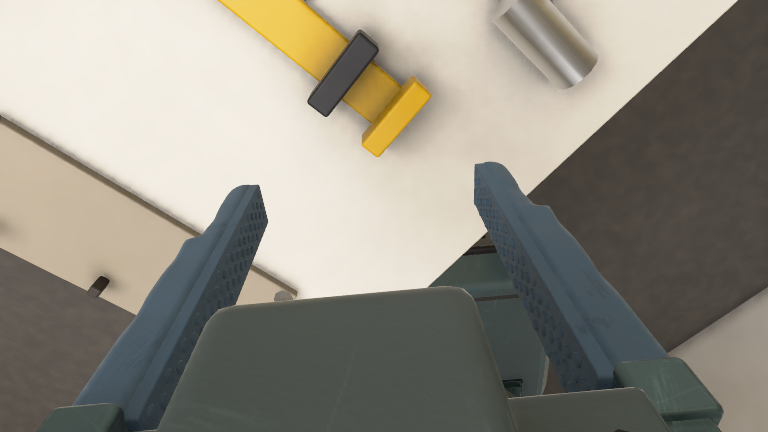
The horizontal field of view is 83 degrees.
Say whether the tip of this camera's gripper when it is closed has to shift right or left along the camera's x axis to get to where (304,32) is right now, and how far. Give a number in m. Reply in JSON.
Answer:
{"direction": "left", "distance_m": 0.040}

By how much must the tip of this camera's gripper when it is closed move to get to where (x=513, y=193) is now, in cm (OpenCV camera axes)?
(4.7, 0.2, -3.0)

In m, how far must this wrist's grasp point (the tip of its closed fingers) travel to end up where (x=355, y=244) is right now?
0.167

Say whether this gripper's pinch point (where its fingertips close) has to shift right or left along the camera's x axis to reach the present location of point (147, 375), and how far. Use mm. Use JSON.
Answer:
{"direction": "left", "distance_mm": 41}

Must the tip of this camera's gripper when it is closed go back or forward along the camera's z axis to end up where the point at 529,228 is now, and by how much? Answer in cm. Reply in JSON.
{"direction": "back", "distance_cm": 4.9}

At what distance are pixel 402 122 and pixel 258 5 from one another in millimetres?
103

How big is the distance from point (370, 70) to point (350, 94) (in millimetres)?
19

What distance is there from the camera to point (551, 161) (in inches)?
11.98

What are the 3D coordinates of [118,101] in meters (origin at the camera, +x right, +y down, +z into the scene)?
(-0.167, -0.072, 0.274)

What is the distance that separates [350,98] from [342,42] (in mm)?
33

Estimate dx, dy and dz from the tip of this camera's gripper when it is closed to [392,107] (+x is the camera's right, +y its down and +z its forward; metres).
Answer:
(0.011, -0.055, 0.087)

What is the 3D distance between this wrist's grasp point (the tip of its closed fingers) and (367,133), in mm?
109

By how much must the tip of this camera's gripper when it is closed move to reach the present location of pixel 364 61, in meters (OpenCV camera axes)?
(-0.005, -0.077, 0.073)

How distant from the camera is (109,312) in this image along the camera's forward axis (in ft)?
4.267

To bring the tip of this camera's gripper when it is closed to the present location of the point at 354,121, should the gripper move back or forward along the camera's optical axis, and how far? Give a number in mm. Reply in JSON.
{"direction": "forward", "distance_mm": 117}

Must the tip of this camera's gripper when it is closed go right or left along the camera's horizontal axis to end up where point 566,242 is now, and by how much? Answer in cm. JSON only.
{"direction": "right", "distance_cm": 5.3}

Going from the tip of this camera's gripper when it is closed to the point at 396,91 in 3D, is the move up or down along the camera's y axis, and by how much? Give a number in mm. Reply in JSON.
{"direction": "up", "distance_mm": 68}

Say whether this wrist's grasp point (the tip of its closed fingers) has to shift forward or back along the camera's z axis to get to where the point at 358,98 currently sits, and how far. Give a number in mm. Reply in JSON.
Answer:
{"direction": "forward", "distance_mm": 102}

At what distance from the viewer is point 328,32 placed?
252 millimetres

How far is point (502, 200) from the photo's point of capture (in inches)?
5.35
